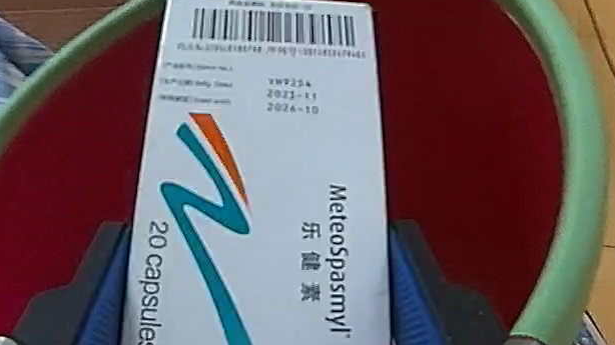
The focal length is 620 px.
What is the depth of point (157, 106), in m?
0.126
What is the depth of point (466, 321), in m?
0.085
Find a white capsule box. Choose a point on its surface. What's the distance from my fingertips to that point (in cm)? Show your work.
Where the fingertips would meet: at (261, 250), depth ≈ 12.9 cm
White capsule box: at (264, 197), depth ≈ 11.6 cm
Forward = object depth - fingertip depth = 11.6 - 12.9 = -1.3 cm
Right of the fingertips ≈ 0.1 cm
Down from the fingertips ≈ -1.4 cm
Total distance = sqrt(forward^2 + right^2 + down^2) = sqrt((-1.3)^2 + 0.1^2 + (-1.4)^2) = 1.9 cm
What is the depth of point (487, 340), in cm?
8.0
